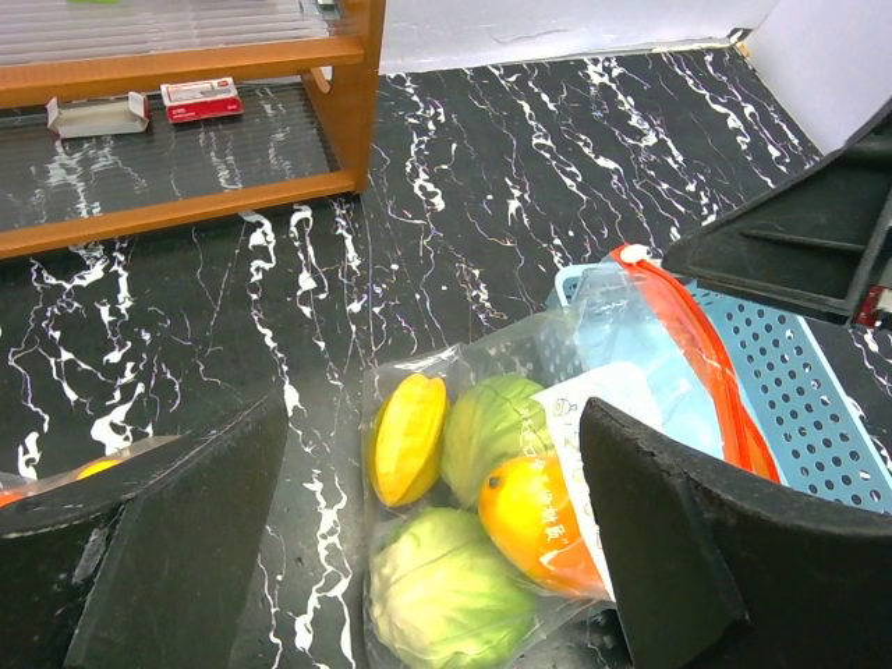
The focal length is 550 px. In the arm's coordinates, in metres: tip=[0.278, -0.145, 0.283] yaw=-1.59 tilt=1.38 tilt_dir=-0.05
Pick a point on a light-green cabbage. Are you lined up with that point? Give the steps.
Light-green cabbage: pixel (496, 424)
Where the gripper would land if lowered straight down: (356, 549)
Gap right in the picture ≈ 0.066 m
Gap up in the picture ≈ 0.053 m
Picture right, in the arm's axes = (cos(yaw), sin(yaw)) = (cos(-1.59), sin(-1.59)) = (-0.019, -1.000)
Picture up, in the arm's axes = (-sin(yaw), cos(yaw)) = (1.000, -0.019)
Move = gap right × picture right + gap up × picture up = 0.066 × (-0.019, -1.000) + 0.053 × (1.000, -0.019) = (0.052, -0.067) m
Target = tip + move = (0.278, -0.145) + (0.052, -0.067) = (0.330, -0.212) m
Distance to move = √(0.052² + (-0.067)²) = 0.085 m
Lined up (within 0.02 m)? 0.085 ≥ 0.02, so no
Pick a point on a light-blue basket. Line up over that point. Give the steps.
Light-blue basket: pixel (828, 459)
Where the gripper would land if lowered straight down: (356, 549)
Gap right in the picture ≈ 0.353 m
Gap up in the picture ≈ 0.070 m
Picture right, in the arm's axes = (cos(yaw), sin(yaw)) = (cos(-1.59), sin(-1.59)) = (-0.019, -1.000)
Picture up, in the arm's axes = (-sin(yaw), cos(yaw)) = (1.000, -0.019)
Move = gap right × picture right + gap up × picture up = 0.353 × (-0.019, -1.000) + 0.070 × (1.000, -0.019) = (0.063, -0.354) m
Target = tip + move = (0.278, -0.145) + (0.063, -0.354) = (0.341, -0.499) m
Distance to move = √(0.063² + (-0.354)²) = 0.360 m
Lined up to begin with (within 0.02 m)? 0.360 ≥ 0.02, so no
